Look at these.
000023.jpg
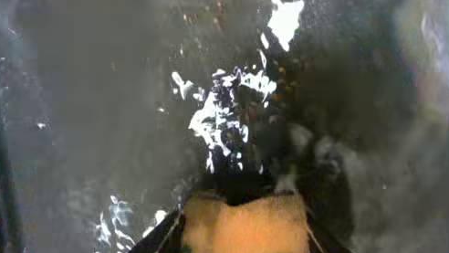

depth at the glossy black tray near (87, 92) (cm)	10.4
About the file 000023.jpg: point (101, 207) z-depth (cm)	11.2
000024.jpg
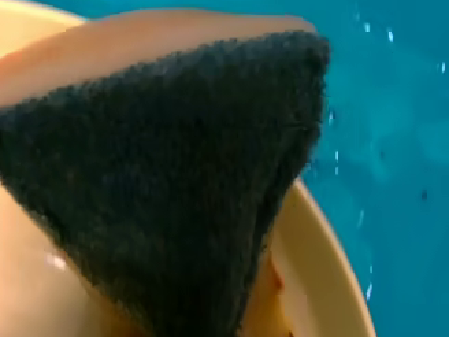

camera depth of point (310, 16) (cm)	11.8
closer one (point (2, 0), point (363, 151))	point (2, 0)
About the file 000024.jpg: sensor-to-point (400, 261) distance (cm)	11.3
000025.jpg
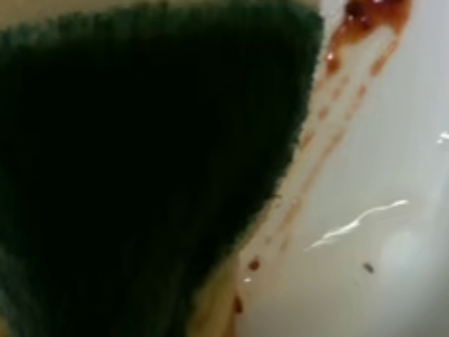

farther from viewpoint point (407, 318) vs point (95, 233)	point (407, 318)
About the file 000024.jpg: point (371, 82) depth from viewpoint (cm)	11.9
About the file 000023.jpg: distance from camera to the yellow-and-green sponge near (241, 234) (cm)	8.0
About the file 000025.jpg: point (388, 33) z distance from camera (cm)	9.7
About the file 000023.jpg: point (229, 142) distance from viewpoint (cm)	9.8
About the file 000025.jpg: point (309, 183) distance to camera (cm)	10.0
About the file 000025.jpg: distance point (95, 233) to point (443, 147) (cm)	5.4
